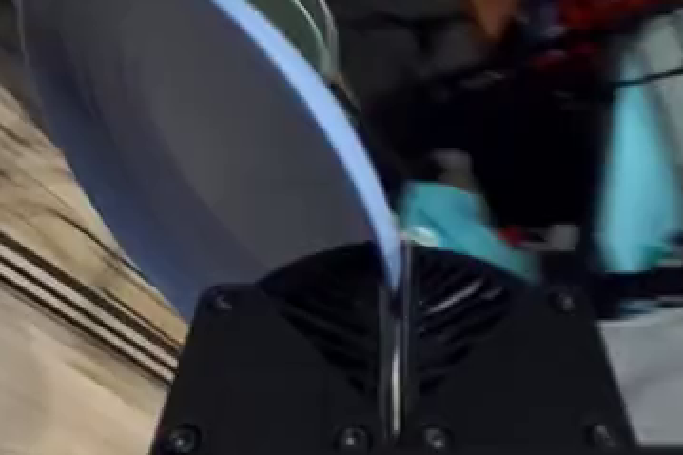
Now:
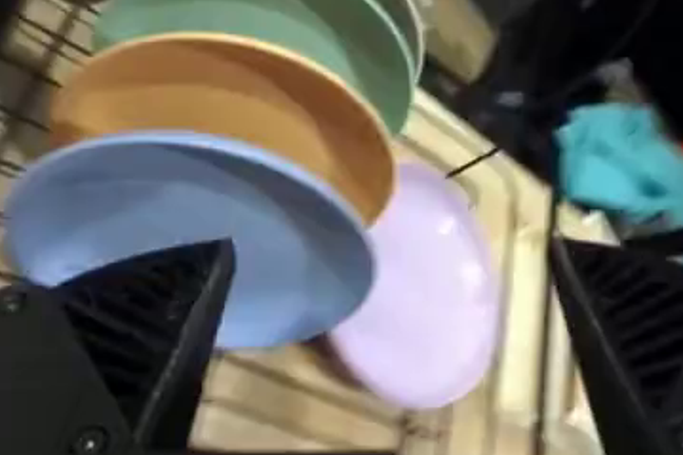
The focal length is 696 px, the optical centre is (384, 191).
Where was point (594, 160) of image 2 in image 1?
[423, 228]
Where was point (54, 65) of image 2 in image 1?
hidden
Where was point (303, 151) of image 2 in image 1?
hidden
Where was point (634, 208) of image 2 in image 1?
hidden
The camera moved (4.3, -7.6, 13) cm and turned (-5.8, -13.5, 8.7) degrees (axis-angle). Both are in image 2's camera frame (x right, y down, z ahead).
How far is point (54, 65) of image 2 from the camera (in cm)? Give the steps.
Match in image 1: hidden, so can't triangulate
Depth ≈ 41.0 cm
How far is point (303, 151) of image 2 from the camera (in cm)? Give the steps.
Match in image 1: hidden, so can't triangulate
Depth ≈ 38.0 cm
